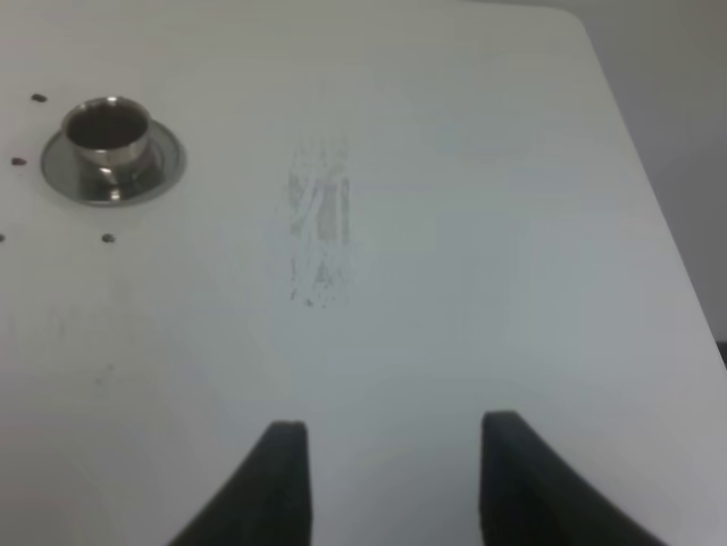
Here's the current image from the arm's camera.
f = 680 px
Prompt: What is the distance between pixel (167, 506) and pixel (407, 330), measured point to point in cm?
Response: 17.2 centimetres

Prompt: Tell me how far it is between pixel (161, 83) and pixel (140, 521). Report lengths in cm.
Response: 36.3 centimetres

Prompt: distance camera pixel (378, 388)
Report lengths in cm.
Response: 40.2 centimetres

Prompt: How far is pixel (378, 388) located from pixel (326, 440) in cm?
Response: 4.6 centimetres

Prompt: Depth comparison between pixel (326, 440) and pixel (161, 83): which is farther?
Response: pixel (161, 83)

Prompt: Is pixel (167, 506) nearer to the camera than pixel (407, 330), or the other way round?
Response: pixel (167, 506)

